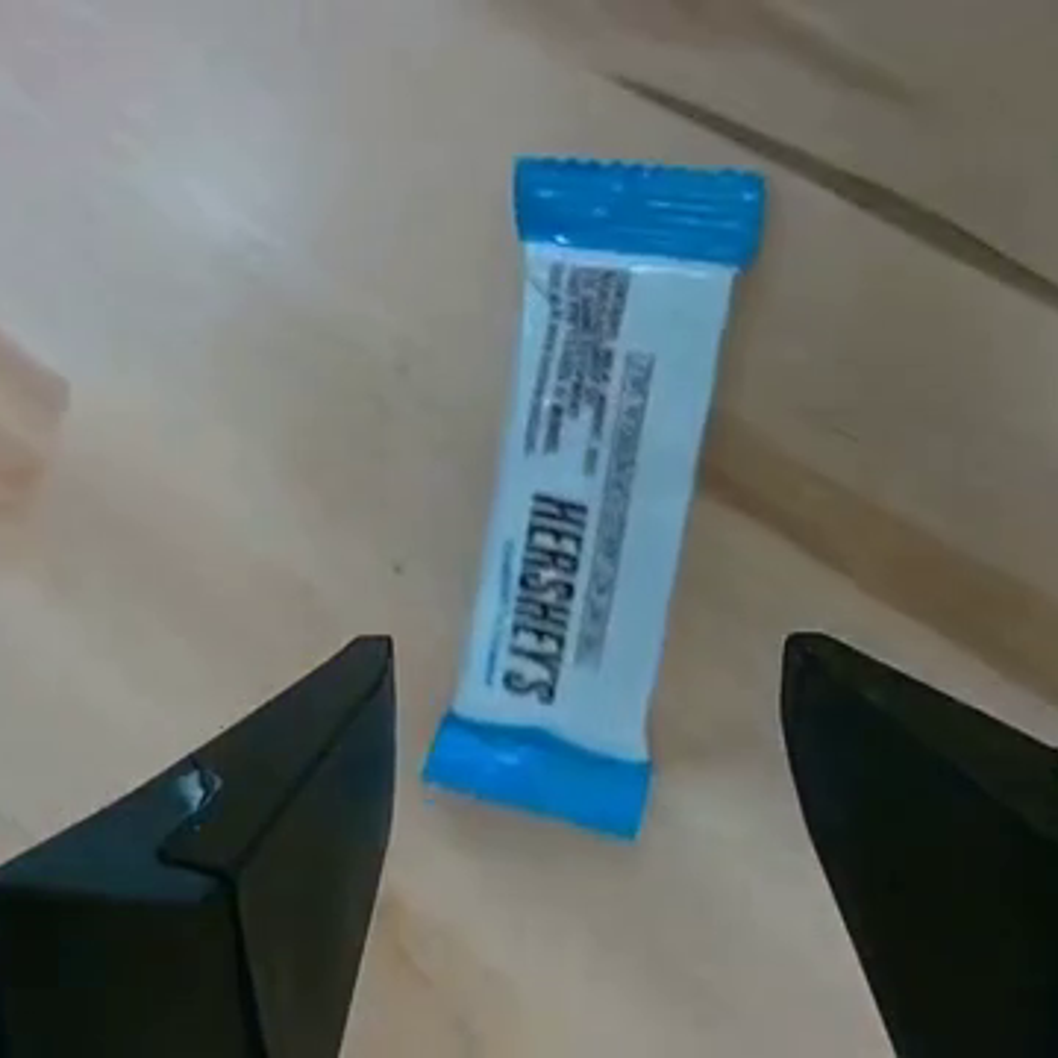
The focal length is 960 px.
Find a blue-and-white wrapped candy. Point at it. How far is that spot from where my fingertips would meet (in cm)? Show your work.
Where the fingertips would meet: at (615, 687), depth ≈ 10.9 cm
Blue-and-white wrapped candy: at (589, 483), depth ≈ 13.6 cm
Ahead = object depth − fingertip depth = 13.6 − 10.9 = 2.7 cm
Right of the fingertips ≈ -0.1 cm
Down from the fingertips ≈ -2.4 cm
Total distance = √(ahead² + right² + down²) = √(2.7² + (-0.1)² + (-2.4)²) = 3.6 cm
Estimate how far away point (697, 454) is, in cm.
13.8
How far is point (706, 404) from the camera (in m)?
0.130
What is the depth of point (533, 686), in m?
0.143
